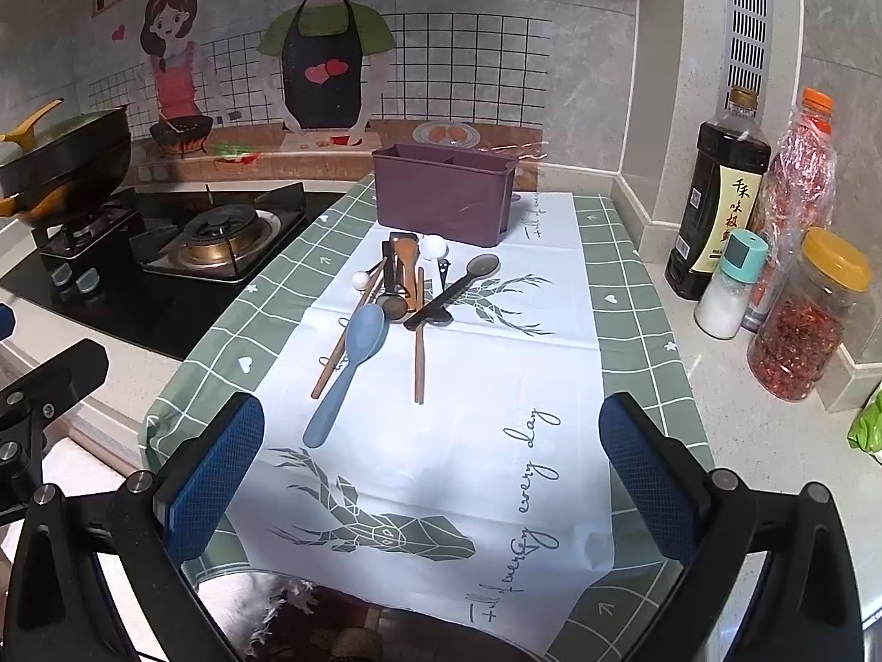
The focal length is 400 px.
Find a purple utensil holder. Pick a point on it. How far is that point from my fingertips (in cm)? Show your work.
Where the fingertips would meet: at (435, 388), depth: about 12.9 cm
Purple utensil holder: at (452, 193), depth: about 49.9 cm
Ahead = object depth - fingertip depth = 49.9 - 12.9 = 37.0 cm
Right of the fingertips: about 2.6 cm
Down from the fingertips: about -14.4 cm
Total distance = sqrt(ahead^2 + right^2 + down^2) = sqrt(37.0^2 + 2.6^2 + (-14.4)^2) = 39.8 cm
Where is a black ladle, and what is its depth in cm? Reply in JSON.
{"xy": [485, 263], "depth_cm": 47.6}
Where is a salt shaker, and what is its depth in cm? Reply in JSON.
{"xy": [718, 313], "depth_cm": 35.5}
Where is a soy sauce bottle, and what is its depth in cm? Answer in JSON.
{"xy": [732, 158], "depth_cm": 32.3}
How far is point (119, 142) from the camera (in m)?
0.571
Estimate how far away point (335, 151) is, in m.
0.719
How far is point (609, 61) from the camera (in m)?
0.538
